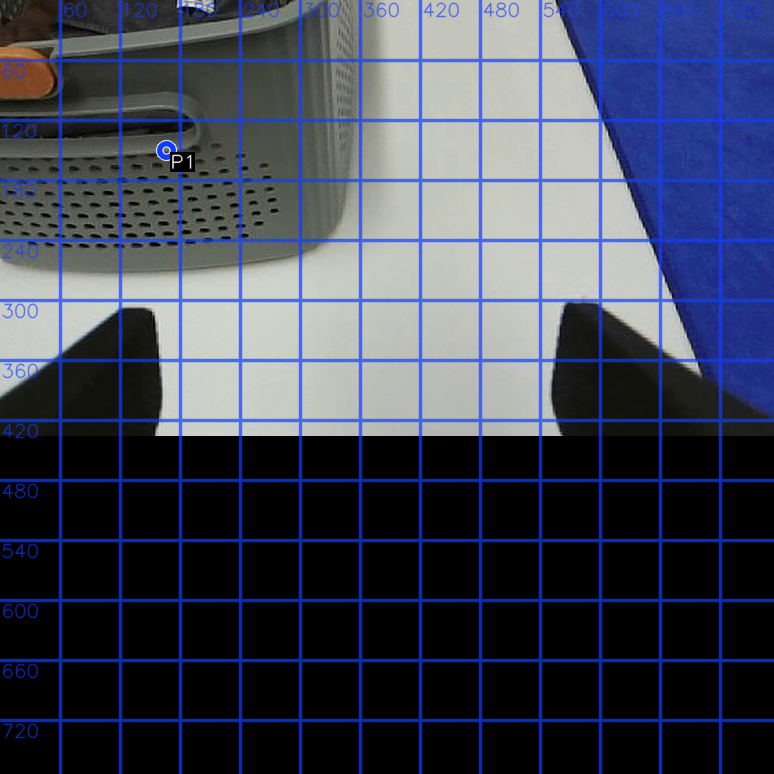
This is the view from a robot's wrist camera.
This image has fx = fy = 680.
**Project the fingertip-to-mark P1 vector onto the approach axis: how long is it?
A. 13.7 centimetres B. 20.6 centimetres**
B

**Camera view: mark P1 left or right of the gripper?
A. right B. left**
B

